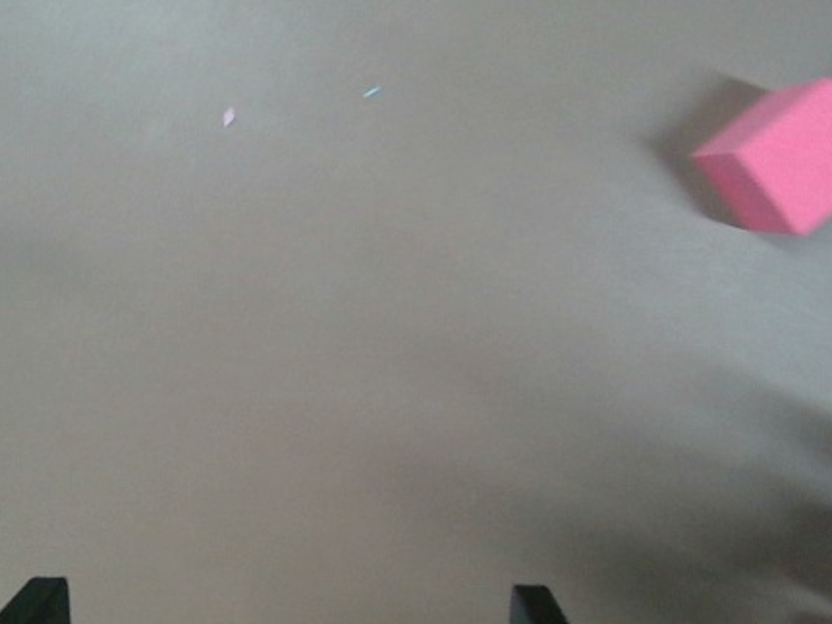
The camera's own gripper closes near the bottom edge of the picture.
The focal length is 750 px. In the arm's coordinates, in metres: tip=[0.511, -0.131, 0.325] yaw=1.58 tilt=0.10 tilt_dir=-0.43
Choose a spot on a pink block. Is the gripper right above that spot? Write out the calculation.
Pink block: pixel (802, 155)
Spot straight below the gripper: (343, 344)
Error right in the image: about 0.250 m
Error up in the image: about 0.112 m
Image right, in the arm's axes = (cos(yaw), sin(yaw)) = (cos(1.58), sin(1.58)) = (-0.009, 1.000)
Image up, in the arm's axes = (-sin(yaw), cos(yaw)) = (-1.000, -0.009)
Move = error right * image right + error up * image up = 0.250 * (-0.009, 1.000) + 0.112 * (-1.000, -0.009) = (-0.114, 0.249) m
New position = tip + move = (0.511, -0.131) + (-0.114, 0.249) = (0.397, 0.118) m
Length of the move = sqrt((-0.114)^2 + 0.249^2) = 0.274 m
Lined up (within 0.02 m)? 0.274 >= 0.02, so no
